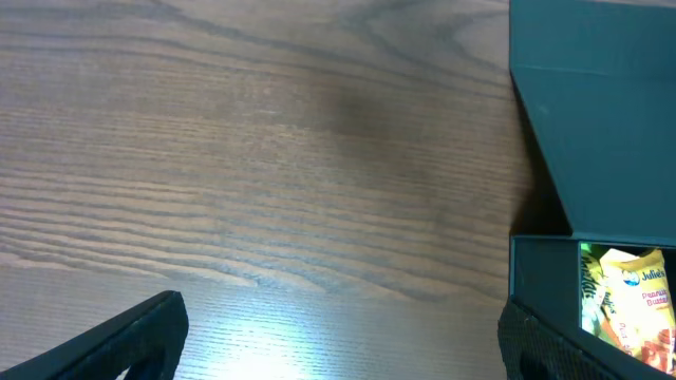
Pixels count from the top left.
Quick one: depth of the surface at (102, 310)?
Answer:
Approx. 287 mm.
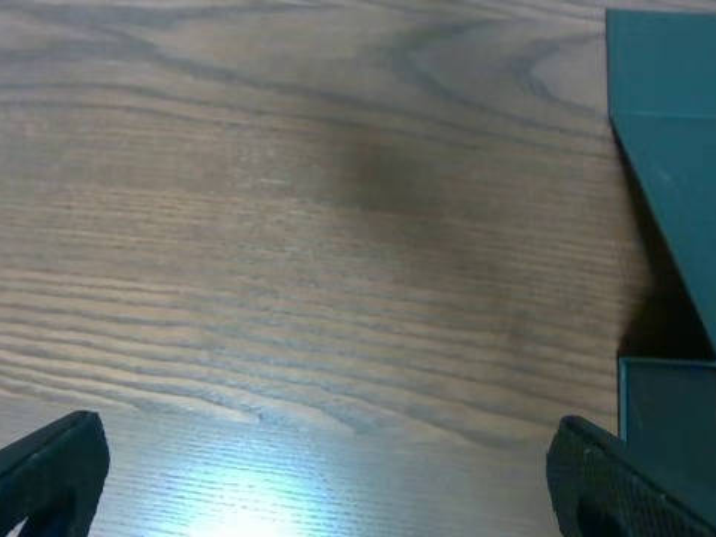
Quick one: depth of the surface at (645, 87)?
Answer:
Approx. 340 mm.
